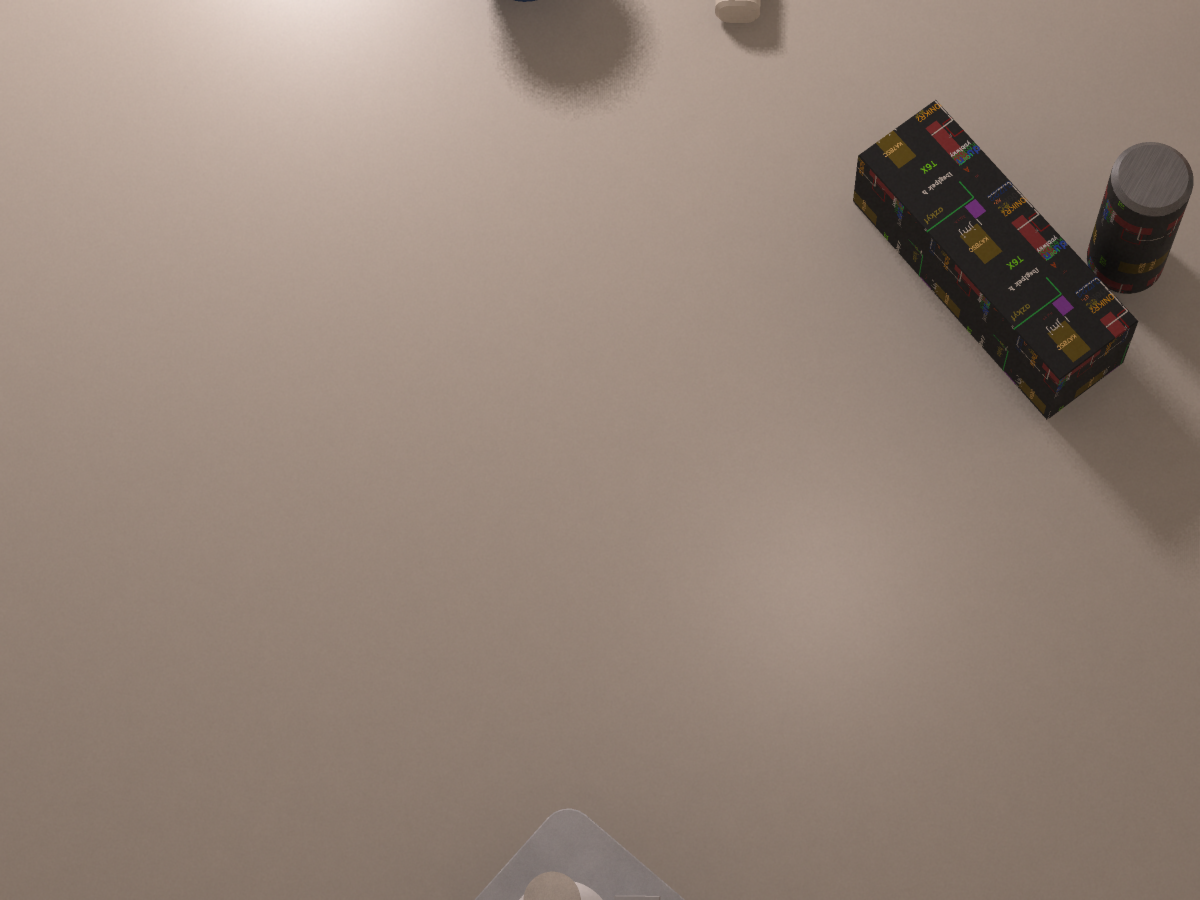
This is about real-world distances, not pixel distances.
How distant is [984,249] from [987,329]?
0.057 m

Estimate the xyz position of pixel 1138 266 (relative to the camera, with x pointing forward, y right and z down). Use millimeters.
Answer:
(1904, 360, -123)

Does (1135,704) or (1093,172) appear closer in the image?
(1135,704)

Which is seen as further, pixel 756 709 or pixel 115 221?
pixel 115 221

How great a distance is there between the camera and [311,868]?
1.833 metres

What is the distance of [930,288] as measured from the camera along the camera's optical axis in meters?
1.957

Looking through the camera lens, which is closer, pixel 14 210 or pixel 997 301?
pixel 997 301

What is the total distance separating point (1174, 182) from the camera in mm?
1833

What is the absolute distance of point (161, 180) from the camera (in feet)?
6.588

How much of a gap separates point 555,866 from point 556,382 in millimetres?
368

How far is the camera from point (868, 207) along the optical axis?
196.2 cm

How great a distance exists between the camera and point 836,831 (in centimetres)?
183.0

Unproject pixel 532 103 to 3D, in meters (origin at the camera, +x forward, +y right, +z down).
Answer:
(2.019, -0.048, -0.246)

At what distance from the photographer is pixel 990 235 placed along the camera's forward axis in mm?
1890

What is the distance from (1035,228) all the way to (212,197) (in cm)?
57.4

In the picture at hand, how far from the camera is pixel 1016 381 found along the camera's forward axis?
192.5cm

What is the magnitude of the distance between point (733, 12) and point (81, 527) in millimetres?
582
